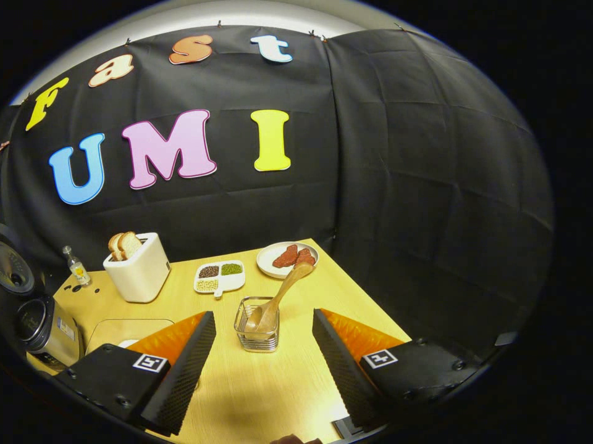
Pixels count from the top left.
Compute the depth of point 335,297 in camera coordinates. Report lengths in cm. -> 48.7 cm.
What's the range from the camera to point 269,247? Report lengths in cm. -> 71.6 cm.
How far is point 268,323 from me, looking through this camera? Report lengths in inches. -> 12.3 in.
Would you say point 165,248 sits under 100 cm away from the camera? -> Yes.
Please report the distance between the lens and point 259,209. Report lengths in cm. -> 86.0 cm.
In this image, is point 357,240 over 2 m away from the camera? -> No.
